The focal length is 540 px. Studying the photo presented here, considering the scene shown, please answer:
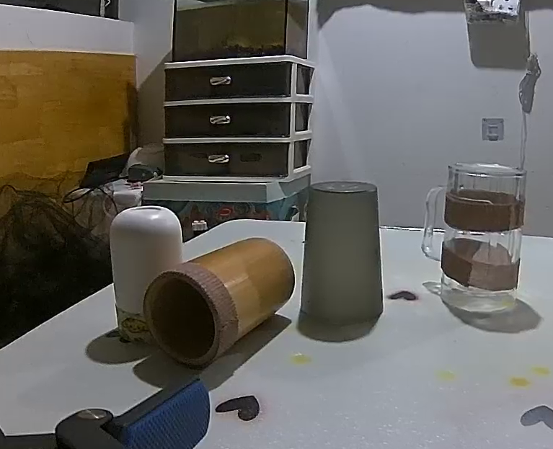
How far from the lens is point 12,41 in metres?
1.054

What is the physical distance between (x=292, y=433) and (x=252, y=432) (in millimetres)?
23

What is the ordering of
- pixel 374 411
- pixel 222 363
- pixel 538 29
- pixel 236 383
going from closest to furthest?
pixel 374 411 → pixel 236 383 → pixel 222 363 → pixel 538 29

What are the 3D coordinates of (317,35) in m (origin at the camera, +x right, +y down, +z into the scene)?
(0.091, -0.481, 1.320)

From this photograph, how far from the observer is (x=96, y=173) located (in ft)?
4.361

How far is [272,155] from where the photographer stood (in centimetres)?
120.0

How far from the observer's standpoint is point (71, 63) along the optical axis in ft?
4.115

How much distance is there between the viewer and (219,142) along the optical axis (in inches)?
48.48

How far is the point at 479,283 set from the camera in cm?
44.9

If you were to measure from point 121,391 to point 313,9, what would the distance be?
1.181 m

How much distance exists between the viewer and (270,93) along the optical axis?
1175 mm

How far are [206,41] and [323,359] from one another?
40.86 inches

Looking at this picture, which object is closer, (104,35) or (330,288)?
(330,288)

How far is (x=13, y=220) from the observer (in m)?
0.922

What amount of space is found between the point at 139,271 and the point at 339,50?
1.049 meters

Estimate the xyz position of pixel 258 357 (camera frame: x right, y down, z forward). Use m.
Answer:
(-0.015, 0.098, 0.393)

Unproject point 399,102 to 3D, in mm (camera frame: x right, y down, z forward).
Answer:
(296, -303, 1286)

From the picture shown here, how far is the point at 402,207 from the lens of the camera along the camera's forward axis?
1338 mm

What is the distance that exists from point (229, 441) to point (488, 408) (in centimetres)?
15.9

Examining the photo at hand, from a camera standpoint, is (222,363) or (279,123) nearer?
(222,363)

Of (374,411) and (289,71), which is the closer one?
(374,411)

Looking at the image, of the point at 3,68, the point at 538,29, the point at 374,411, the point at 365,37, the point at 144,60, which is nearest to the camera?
the point at 374,411

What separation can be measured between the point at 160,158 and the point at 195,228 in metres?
0.295
